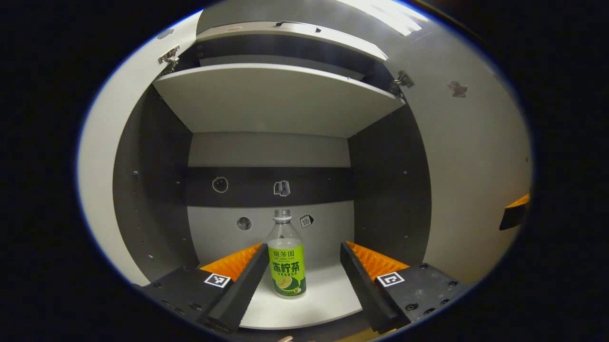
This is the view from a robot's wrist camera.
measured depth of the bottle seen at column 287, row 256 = 20.6 cm
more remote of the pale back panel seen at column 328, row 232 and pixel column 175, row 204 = the pale back panel seen at column 328, row 232
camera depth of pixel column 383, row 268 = 8.2 cm
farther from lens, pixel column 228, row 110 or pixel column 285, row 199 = pixel column 285, row 199
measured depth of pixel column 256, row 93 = 23.0 cm
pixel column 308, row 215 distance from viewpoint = 40.2 cm
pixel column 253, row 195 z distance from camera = 36.8 cm
